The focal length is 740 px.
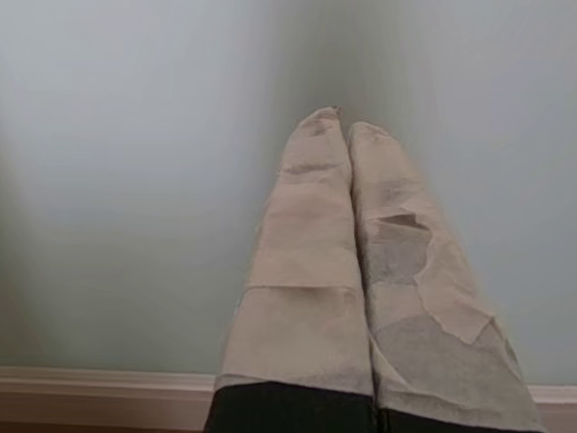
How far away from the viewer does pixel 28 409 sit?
3.082ft

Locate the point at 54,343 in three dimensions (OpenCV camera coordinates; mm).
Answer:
(-283, 152, 891)

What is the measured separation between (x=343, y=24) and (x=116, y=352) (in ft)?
1.634

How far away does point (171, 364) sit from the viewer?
0.912 metres

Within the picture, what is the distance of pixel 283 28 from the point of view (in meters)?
0.624

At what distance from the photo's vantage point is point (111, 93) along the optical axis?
2.189 ft

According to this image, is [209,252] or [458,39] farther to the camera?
[209,252]

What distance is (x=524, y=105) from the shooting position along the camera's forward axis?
667mm

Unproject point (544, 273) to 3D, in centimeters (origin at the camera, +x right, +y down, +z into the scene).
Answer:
(27.1, 6.0, 79.6)

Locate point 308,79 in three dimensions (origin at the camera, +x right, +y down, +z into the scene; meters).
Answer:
(0.017, -0.122, 0.655)

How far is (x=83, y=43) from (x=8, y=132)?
129mm

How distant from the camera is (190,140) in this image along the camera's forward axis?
27.53 inches

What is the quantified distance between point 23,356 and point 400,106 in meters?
0.560

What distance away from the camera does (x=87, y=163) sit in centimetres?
71.7

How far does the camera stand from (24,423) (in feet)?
3.112

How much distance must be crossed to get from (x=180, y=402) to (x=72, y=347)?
0.490ft

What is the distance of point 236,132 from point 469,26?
0.751ft

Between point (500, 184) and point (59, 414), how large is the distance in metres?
0.611

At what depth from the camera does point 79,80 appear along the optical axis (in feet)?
2.162
